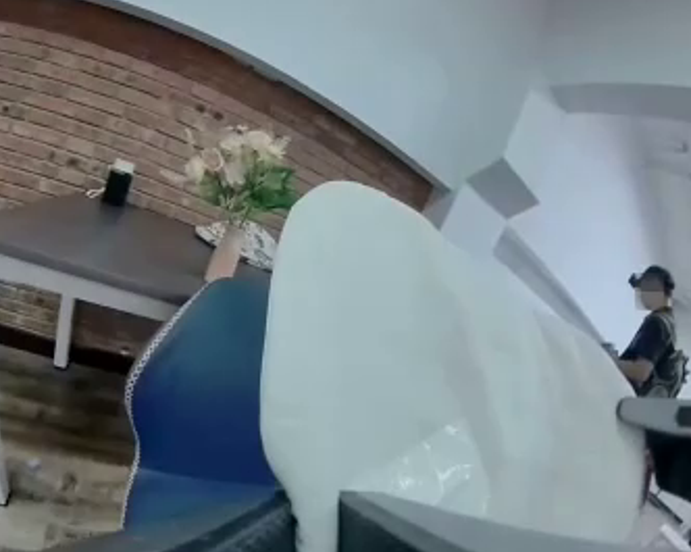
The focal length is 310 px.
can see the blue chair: YES.
